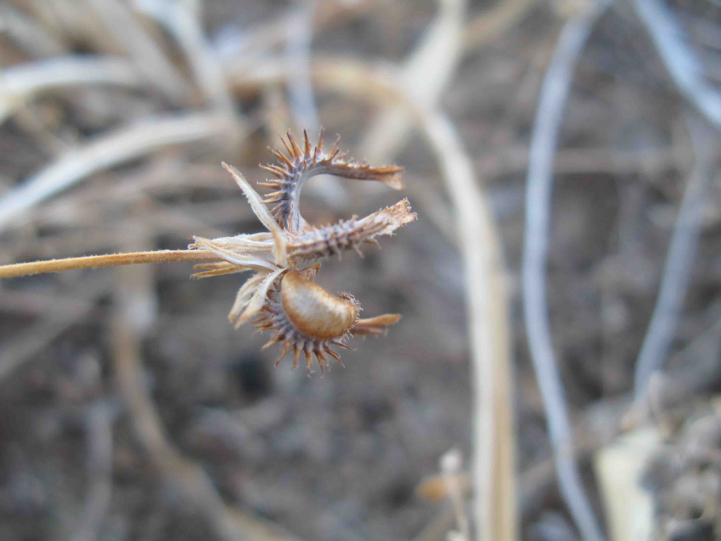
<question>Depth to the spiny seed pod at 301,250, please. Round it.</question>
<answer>About 5 cm.</answer>
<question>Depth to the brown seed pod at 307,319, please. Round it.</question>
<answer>About 5 cm.</answer>
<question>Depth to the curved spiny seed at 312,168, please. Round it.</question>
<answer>About 5 cm.</answer>
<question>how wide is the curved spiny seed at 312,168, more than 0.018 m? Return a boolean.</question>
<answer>False</answer>
